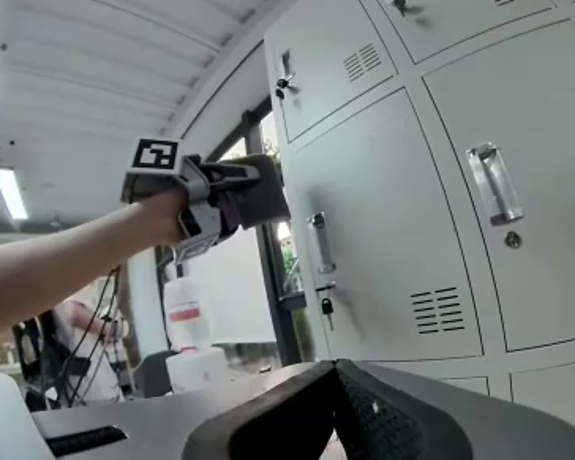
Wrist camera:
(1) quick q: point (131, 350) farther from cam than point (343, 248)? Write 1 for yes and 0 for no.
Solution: 1
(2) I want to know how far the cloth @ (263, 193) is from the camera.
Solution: 38.8 cm
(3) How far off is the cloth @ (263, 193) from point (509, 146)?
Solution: 36.1 cm
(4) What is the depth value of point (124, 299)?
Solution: 335.0 cm
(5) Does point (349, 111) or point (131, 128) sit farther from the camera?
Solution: point (131, 128)
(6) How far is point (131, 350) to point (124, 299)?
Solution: 77.5 cm
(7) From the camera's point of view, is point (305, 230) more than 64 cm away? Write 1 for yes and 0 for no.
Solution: 0
